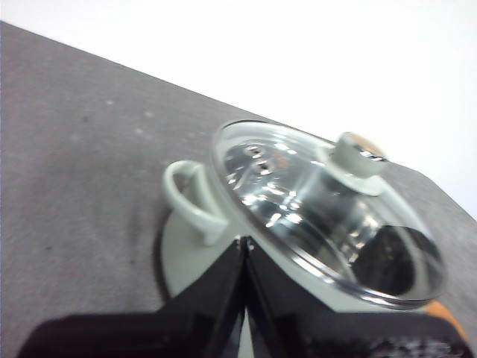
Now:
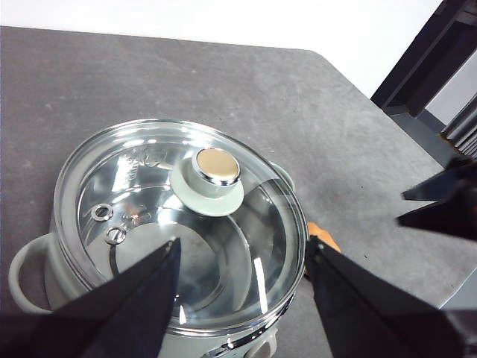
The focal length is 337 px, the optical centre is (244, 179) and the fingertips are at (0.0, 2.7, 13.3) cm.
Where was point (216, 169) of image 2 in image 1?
[366, 146]
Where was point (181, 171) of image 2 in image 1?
[327, 152]
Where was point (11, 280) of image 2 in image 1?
[167, 178]
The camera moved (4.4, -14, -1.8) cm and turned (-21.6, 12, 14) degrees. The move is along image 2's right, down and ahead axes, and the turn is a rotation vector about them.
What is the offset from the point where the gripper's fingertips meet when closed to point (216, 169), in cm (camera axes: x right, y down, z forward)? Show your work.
In image 1: (366, 146)
Lens distortion: small
With the camera's turn undone = (366, 146) rotated by (21.6, -12, -14) degrees = (272, -11)
Parallax in y = -11 − 169 = -180 px
Pixels from centre = -11 − 179 = -190 px
Depth = (focal length × move down − pixels from centre × move ahead) ÷ parallax = (337 × (-14) − (-190) × (-1.8)) ÷ (-180) = (-4718 − 342) ÷ (-180) = -5060 ÷ (-180) = 28.1 cm
Right of the camera = (x − centre x) × depth ÷ focal length = (216 − 244) × 28.1 ÷ 337 = -2.3 cm
Down from the camera = (y − centre y) × depth ÷ focal length = (169 − 179) × 28.1 ÷ 337 = -0.8 cm
Offset = (right, down, depth) − fingertips = (-2.3, -0.8, 28.1) − (0.0, 2.7, 13.3) = (-2.3, -3.5, 14.8) cm
Between the fingers? no
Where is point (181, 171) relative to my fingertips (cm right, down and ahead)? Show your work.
In image 1: (327, 152)
Lens distortion: small
With the camera's turn undone = (327, 152) rotated by (21.6, -12, -14) degrees = (234, 4)
Parallax in y = 4 − 171 = -167 px
Pixels from centre = 4 − 179 = -175 px
Depth = (focal length × move down − pixels from centre × move ahead) ÷ parallax = (337 × (-14) − (-175) × (-1.8)) ÷ (-167) = (-4718 − 315) ÷ (-167) = -5033 ÷ (-167) = 30.1 cm
Right of the camera = (x − centre x) × depth ÷ focal length = (181 − 244) × 30.1 ÷ 337 = -5.6 cm
Down from the camera = (y − centre y) × depth ÷ focal length = (171 − 179) × 30.1 ÷ 337 = -0.7 cm
Offset = (right, down, depth) − fingertips = (-5.6, -0.7, 30.1) − (0.0, 2.7, 13.3) = (-5.6, -3.4, 16.8) cm
Between the fingers? no
